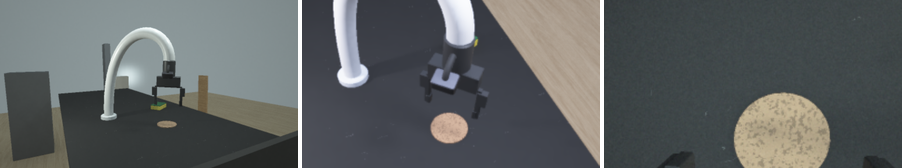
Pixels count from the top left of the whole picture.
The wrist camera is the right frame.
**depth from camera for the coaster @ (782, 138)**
Approximately 24.9 cm

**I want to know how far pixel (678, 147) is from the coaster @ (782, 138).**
Approximately 11.7 cm

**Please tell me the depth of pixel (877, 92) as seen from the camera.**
Approximately 24.1 cm

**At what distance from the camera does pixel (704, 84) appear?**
Approximately 25.4 cm

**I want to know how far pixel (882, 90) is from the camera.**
Approximately 24.0 cm

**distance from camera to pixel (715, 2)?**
Approximately 24.6 cm

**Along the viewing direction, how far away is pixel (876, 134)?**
Approximately 24.5 cm

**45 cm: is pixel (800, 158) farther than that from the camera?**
No

